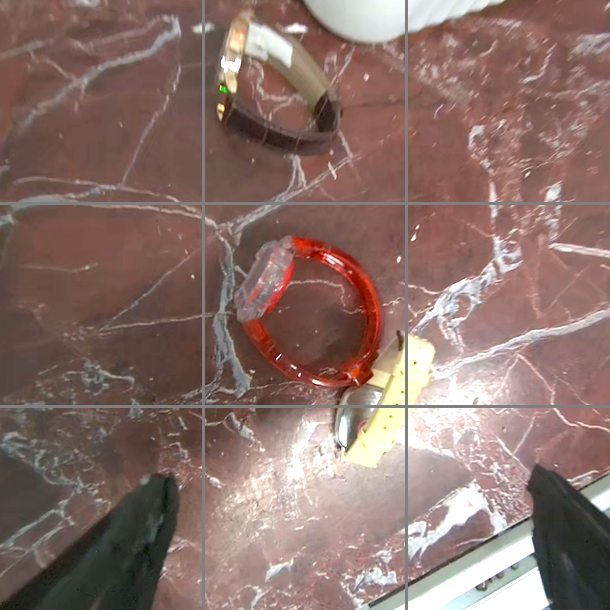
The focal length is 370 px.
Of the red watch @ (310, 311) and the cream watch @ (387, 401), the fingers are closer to the cream watch.
